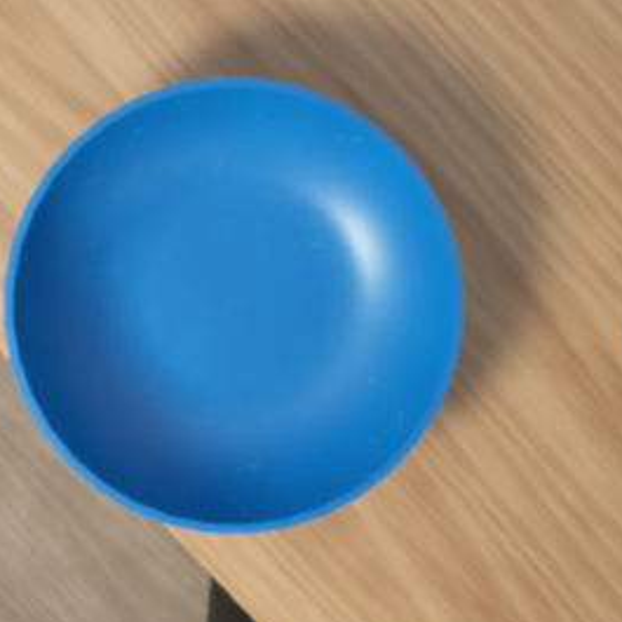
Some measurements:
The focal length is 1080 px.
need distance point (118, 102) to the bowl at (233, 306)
They're about 7.9 cm apart.

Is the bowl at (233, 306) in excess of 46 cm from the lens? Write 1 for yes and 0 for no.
0

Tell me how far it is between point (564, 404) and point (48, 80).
Roughly 20.8 cm in a straight line.

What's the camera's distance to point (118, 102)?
That's 35.5 cm.

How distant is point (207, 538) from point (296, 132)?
The distance is about 14.4 cm.

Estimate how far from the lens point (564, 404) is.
About 37.9 cm from the camera.

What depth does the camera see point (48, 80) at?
35.3 cm from the camera.

